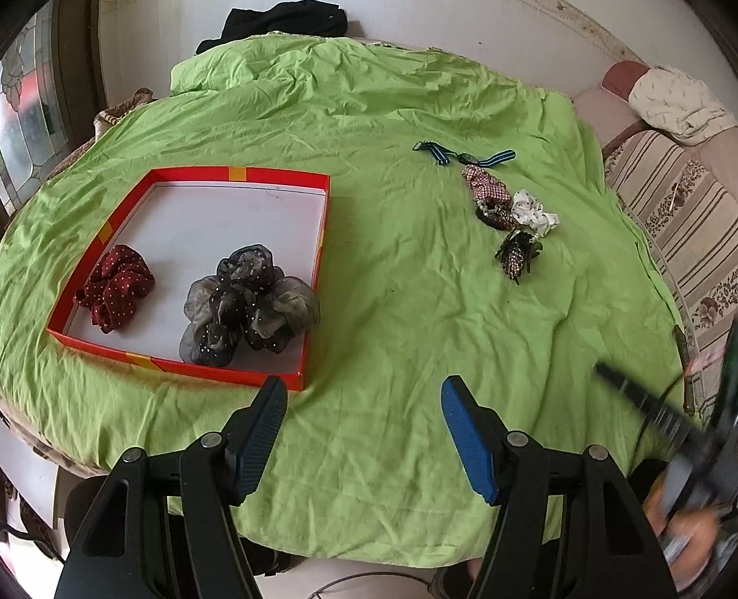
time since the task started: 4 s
**I want to know how far pixel 146,145 is from pixel 503,116. (Unit: cm) Just the number.**
74.9

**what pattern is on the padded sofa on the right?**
stripes and flowers

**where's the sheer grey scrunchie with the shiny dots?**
it's in the shallow box with the red rim, to the right of the dark red scrunchie.

**Taking depth into account, what's the distance between the point seen at 516,254 and the green sheet seen at 392,319, in cm? Just the number.**
18.6

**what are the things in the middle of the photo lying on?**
a bright green cloth

**What's the distance to the green sheet seen at 392,319 from the camera position, in cm? Just the number.**
25.8

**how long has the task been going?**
4 seconds

